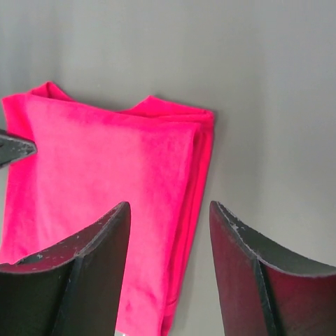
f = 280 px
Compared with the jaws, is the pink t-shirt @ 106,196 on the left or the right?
Left
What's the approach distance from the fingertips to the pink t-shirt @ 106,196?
Roughly 2.9 inches
